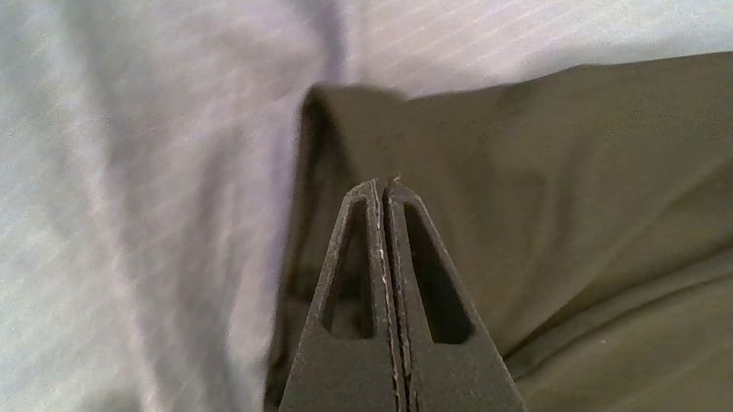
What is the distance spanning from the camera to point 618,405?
0.19 metres

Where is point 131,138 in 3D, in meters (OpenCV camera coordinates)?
(-0.068, -0.019, 0.131)

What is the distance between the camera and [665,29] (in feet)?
0.72

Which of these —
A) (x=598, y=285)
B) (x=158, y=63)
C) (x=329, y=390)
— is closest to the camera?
(x=329, y=390)

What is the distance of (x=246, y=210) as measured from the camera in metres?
0.17

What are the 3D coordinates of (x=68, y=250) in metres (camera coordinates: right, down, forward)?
(-0.100, 0.015, 0.151)

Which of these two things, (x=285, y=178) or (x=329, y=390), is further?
(x=285, y=178)

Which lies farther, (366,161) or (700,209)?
(700,209)

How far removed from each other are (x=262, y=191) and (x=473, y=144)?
8.1 cm

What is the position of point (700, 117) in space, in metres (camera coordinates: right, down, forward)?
(0.139, -0.037, 0.204)

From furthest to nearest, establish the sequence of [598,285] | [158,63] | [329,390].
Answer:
[598,285]
[158,63]
[329,390]

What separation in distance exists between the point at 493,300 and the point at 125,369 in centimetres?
13.6

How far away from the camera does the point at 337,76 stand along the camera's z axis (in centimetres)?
16.8

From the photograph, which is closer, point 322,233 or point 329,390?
point 329,390

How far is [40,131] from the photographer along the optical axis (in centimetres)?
14.6

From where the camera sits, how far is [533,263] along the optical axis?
18.6cm

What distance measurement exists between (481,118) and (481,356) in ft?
0.40

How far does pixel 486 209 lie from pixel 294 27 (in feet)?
0.32

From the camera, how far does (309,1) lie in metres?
0.17

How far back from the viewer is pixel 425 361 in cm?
7.9

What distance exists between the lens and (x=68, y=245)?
0.15 meters

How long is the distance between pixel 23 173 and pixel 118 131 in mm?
46

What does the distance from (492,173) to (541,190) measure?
2.2 centimetres
